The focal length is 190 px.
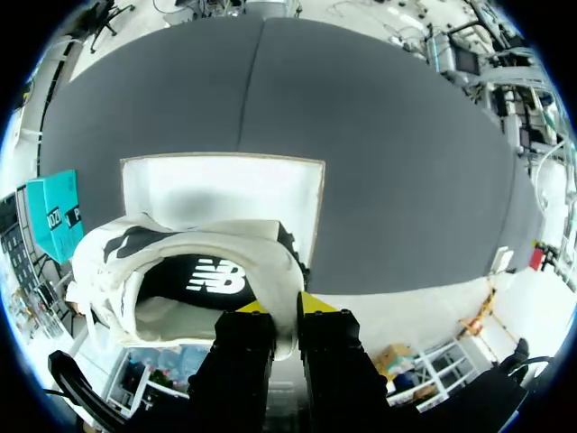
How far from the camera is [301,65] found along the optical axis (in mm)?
293

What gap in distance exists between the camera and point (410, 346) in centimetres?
197.7

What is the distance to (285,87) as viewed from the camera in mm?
310

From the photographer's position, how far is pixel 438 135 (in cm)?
34.9

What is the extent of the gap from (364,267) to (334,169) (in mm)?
266

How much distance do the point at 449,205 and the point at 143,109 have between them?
857 mm

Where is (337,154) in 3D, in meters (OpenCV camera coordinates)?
(0.099, -0.136, 0.363)

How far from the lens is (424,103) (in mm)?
320

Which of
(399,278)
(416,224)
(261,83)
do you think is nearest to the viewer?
(261,83)

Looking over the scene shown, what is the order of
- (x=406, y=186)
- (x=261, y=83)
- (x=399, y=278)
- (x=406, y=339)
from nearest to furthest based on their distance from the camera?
(x=261, y=83) < (x=406, y=186) < (x=399, y=278) < (x=406, y=339)

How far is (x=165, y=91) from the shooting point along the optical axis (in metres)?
0.284

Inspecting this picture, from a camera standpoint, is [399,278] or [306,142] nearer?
[306,142]

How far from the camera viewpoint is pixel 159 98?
0.944 feet

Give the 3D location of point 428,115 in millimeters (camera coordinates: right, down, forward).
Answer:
(356, -272, 331)

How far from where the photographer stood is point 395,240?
44.1 cm

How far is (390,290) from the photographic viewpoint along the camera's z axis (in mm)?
502

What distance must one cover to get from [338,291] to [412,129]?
0.462m

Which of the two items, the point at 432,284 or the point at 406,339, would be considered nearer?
the point at 432,284

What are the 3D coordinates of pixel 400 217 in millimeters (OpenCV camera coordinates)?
(279, -9, 420)

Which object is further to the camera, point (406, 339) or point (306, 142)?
point (406, 339)

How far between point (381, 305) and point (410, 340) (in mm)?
1287

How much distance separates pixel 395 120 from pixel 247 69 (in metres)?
0.339

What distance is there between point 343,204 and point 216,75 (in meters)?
0.394
